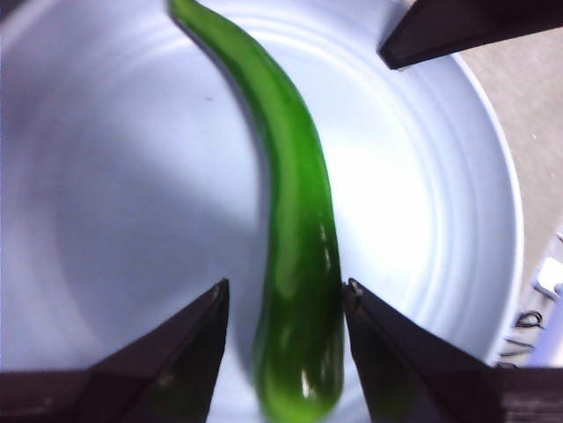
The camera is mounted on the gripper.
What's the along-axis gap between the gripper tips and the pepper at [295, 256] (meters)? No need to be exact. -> The pepper at [295, 256]: 0.03m.
